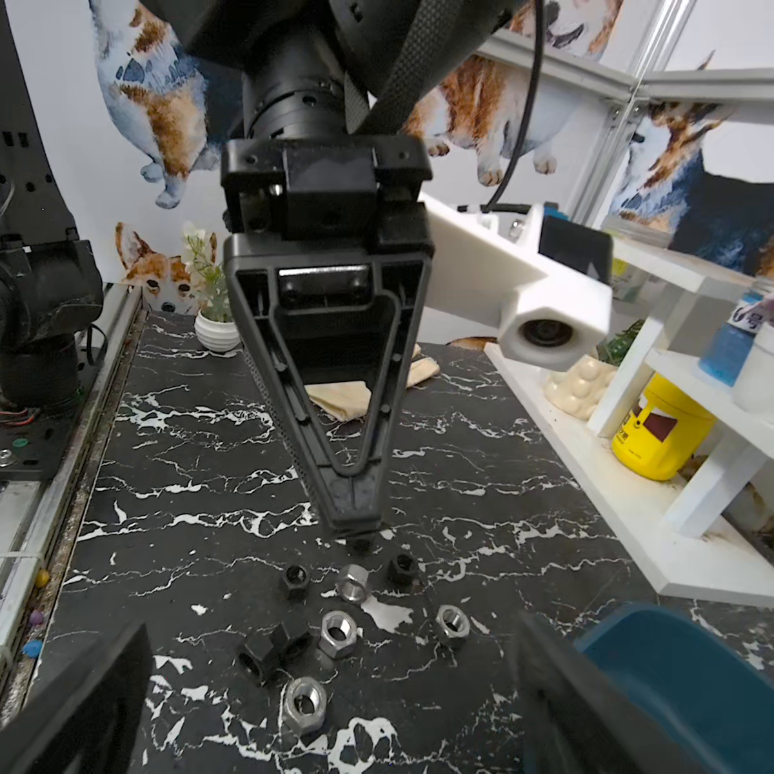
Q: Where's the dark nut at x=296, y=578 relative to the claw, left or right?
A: Left
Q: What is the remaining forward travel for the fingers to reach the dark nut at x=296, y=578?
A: 166 mm
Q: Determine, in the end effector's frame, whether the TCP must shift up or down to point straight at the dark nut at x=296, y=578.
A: Down
